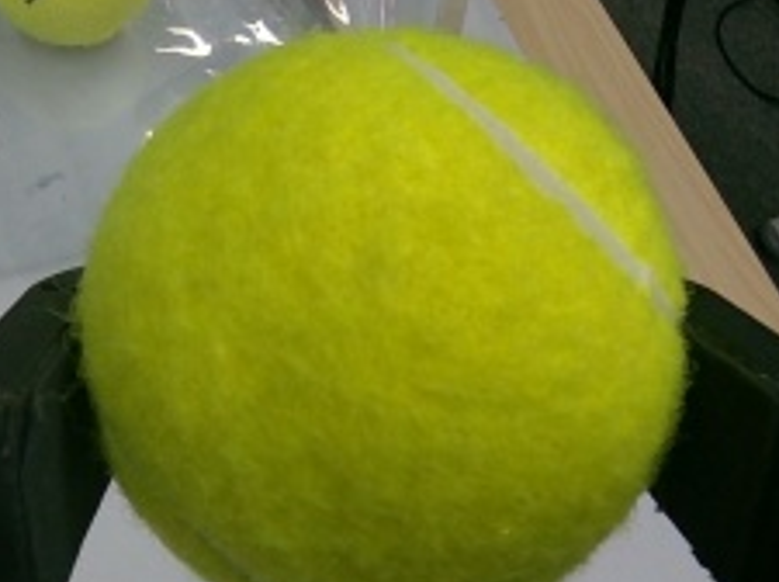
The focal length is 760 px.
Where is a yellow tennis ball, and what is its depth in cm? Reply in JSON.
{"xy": [382, 323], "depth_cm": 6.2}
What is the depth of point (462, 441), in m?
0.062
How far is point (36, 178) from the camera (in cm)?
30.3
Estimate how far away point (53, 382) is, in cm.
7.4
